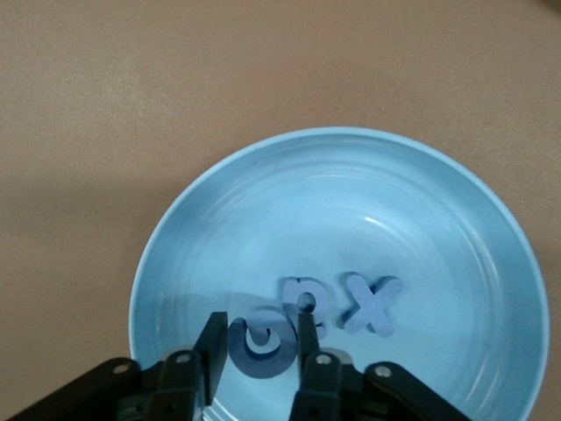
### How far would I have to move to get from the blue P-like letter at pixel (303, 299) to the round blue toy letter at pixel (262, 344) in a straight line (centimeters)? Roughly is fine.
Straight line: 4 centimeters.

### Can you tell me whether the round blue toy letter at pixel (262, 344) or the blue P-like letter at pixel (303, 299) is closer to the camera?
The round blue toy letter is nearer the lens.

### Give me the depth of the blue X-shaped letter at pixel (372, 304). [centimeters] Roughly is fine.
The blue X-shaped letter at pixel (372, 304) sits about 17 centimeters away.

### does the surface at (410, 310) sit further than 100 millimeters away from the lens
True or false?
true

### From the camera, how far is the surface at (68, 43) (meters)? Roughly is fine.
Its depth is about 0.18 meters.

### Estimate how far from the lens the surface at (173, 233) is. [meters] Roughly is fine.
Somewhere near 0.16 meters.

